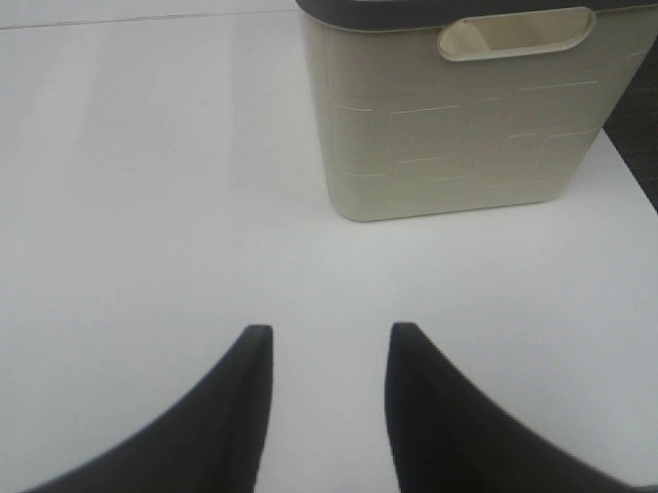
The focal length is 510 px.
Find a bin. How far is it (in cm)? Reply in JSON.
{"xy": [453, 134], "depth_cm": 36.0}
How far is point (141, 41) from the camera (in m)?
0.624
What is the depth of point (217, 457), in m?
0.067
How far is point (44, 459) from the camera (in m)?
0.331
